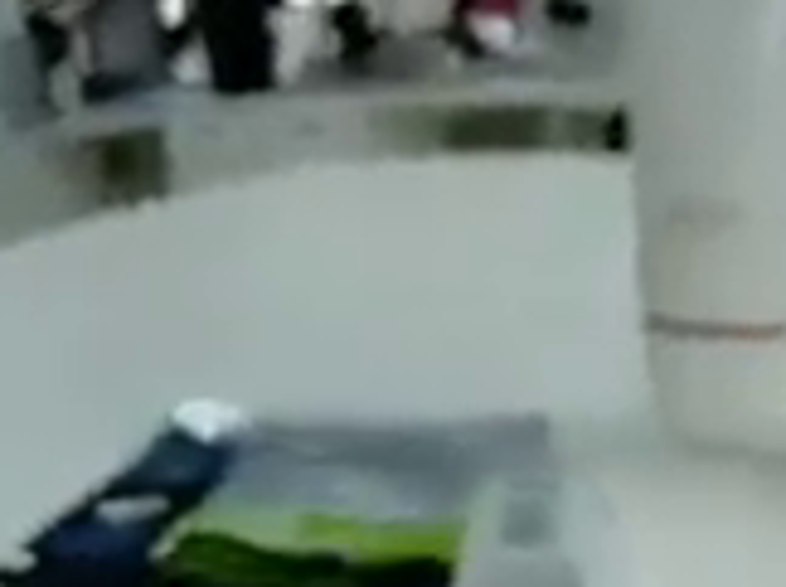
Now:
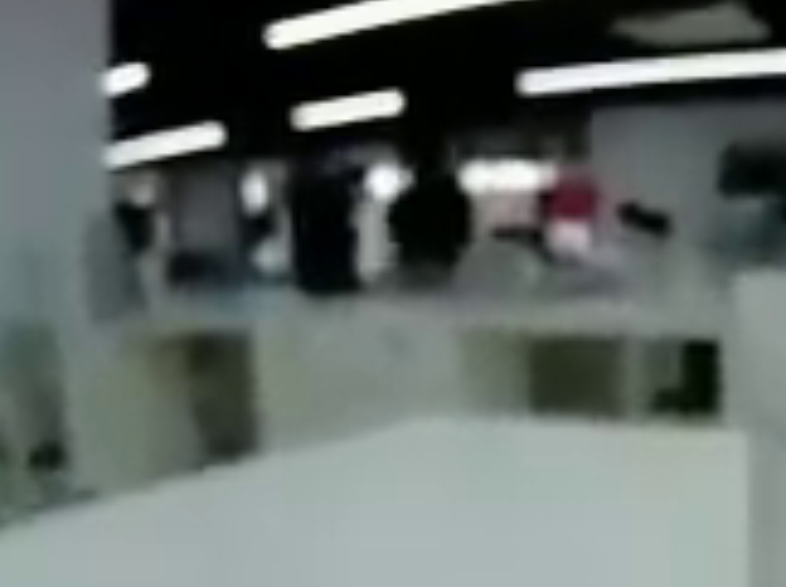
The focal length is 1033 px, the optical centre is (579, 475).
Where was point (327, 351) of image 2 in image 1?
[241, 139]
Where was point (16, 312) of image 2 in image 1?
out of view
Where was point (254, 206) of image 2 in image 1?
[171, 19]
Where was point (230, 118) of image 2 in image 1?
out of view
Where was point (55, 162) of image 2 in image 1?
out of view
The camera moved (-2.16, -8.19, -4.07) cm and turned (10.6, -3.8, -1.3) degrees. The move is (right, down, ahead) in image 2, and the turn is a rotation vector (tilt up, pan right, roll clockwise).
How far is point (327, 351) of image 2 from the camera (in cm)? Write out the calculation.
In image 1: (241, 139)
Lens distortion: too large to triangulate
Depth ≈ 303.3 cm
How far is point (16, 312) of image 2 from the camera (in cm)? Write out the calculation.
In image 1: out of view, so can't triangulate
Depth ≈ 394.1 cm
